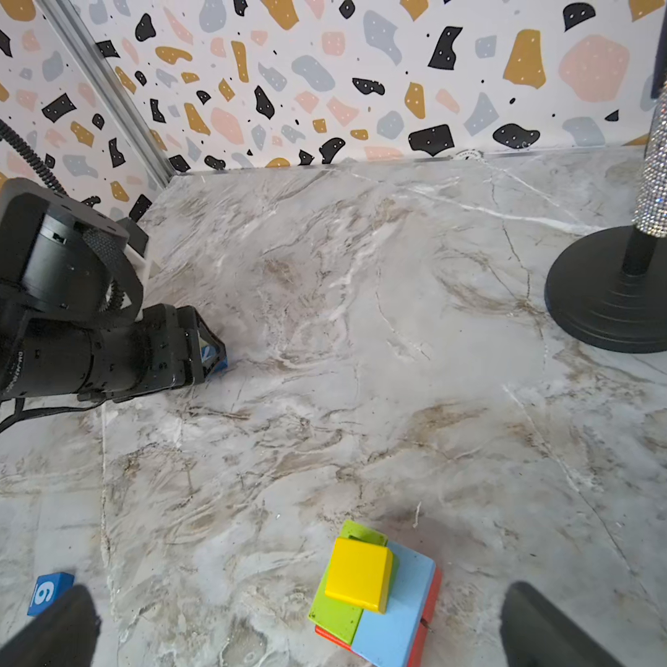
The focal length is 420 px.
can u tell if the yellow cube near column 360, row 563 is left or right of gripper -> right
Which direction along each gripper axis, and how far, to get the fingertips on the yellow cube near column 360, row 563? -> right 3.5 centimetres, then down 10.2 centimetres, then forward 9.4 centimetres
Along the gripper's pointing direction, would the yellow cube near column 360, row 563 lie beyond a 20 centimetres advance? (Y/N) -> N
